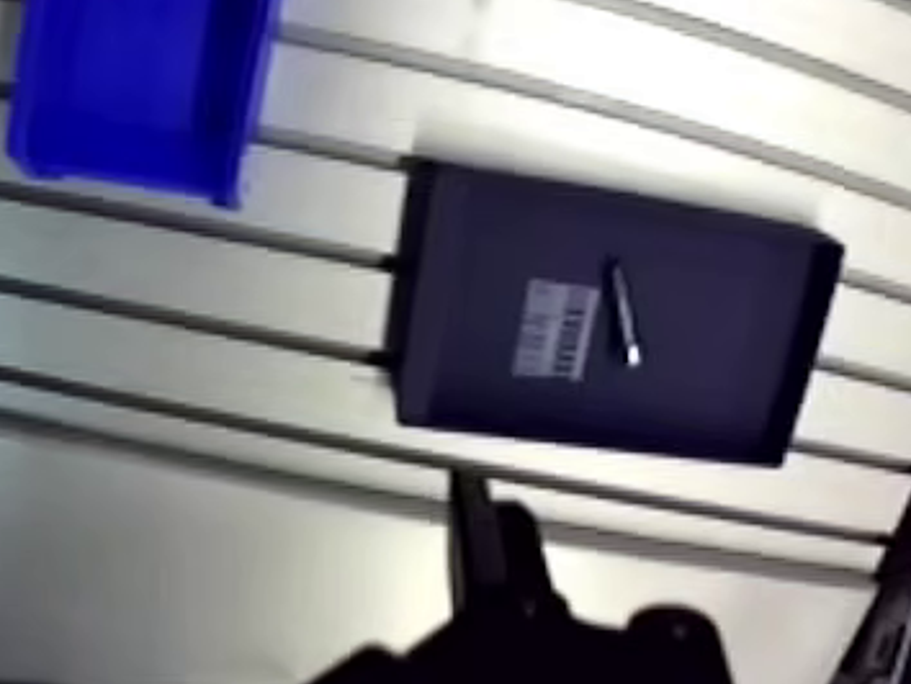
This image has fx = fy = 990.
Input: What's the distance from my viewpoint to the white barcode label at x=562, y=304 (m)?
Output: 0.48 m
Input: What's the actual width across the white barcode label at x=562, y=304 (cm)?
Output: 4 cm
